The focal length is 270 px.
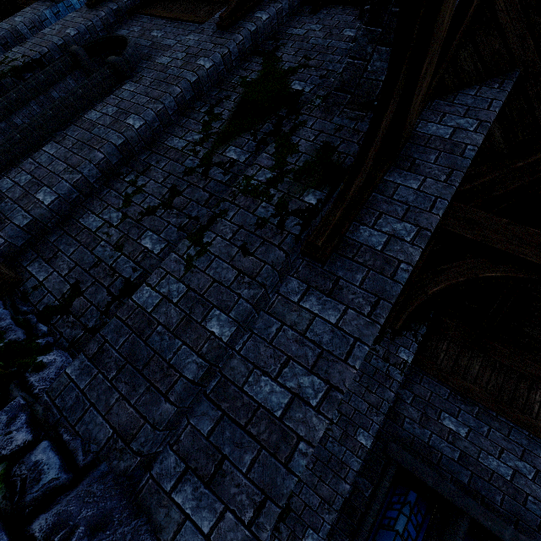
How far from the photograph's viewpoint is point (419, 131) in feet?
9.11

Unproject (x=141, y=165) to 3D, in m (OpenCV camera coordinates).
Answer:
(-1.76, -1.43, 3.68)

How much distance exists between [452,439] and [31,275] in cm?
621

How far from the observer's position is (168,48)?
516cm

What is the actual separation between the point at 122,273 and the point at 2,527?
197 centimetres

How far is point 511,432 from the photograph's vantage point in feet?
13.5

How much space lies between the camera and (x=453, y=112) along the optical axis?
9.26ft

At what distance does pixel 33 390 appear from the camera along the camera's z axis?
2.15 meters

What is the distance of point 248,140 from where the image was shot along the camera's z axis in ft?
11.7

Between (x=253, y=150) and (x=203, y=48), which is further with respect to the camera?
(x=203, y=48)

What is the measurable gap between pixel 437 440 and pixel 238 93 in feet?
20.3

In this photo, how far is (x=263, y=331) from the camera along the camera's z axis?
2072 millimetres

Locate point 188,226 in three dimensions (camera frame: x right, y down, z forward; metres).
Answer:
(-0.93, -0.49, 3.05)

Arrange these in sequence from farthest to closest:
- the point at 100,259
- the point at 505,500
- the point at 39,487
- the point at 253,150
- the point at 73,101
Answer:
the point at 73,101, the point at 505,500, the point at 253,150, the point at 100,259, the point at 39,487

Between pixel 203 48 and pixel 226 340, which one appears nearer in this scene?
pixel 226 340

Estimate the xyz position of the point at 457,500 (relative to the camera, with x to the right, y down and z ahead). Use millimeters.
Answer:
(2616, 3218, 3779)

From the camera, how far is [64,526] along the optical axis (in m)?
1.56

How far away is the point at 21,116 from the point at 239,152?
4.49 meters

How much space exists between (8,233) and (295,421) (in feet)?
12.1

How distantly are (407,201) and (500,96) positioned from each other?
1.74 metres

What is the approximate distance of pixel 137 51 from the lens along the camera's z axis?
16.6 ft

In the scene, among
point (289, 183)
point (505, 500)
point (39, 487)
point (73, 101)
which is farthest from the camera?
point (73, 101)

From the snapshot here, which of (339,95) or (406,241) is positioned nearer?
(406,241)
